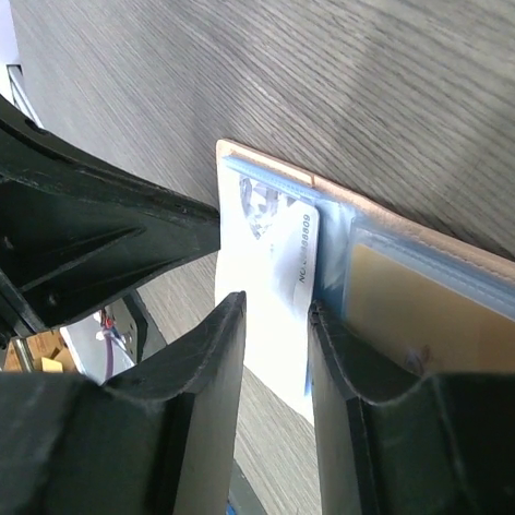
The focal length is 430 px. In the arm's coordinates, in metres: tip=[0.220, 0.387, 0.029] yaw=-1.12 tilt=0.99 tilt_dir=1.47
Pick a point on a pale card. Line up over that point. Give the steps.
Pale card: pixel (265, 254)
Going straight down, the gripper lands at: (294, 296)
Gap right in the image ~ -0.014 m
Gap up in the image ~ 0.011 m
Image right, in the arm's axes = (cos(yaw), sin(yaw)) = (cos(-1.12), sin(-1.12)) = (0.436, -0.900)
Image up, in the arm's axes = (-sin(yaw), cos(yaw)) = (0.900, 0.436)
Move = gap right * image right + gap up * image up = -0.014 * (0.436, -0.900) + 0.011 * (0.900, 0.436) = (0.004, 0.017) m
Target = tip + move = (0.220, 0.387) + (0.004, 0.017) = (0.224, 0.404) m
Distance to move = sqrt(0.004**2 + 0.017**2) = 0.017 m
Already lined up (within 0.02 m)? 0.017 < 0.02, so yes
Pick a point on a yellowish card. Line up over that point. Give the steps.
Yellowish card: pixel (445, 320)
Going straight down, the gripper lands at: (294, 296)
Gap right in the image ~ 0.057 m
Gap up in the image ~ 0.018 m (measured in the arm's xy plane; from this camera angle, the point appears below the landing spot)
Image right, in the arm's axes = (cos(yaw), sin(yaw)) = (cos(-1.12), sin(-1.12)) = (0.436, -0.900)
Image up, in the arm's axes = (-sin(yaw), cos(yaw)) = (0.900, 0.436)
Move = gap right * image right + gap up * image up = 0.057 * (0.436, -0.900) + 0.018 * (0.900, 0.436) = (0.041, -0.043) m
Target = tip + move = (0.220, 0.387) + (0.041, -0.043) = (0.261, 0.344) m
Distance to move = sqrt(0.041**2 + (-0.043)**2) = 0.059 m
Already lined up (within 0.02 m)? 0.059 >= 0.02, so no
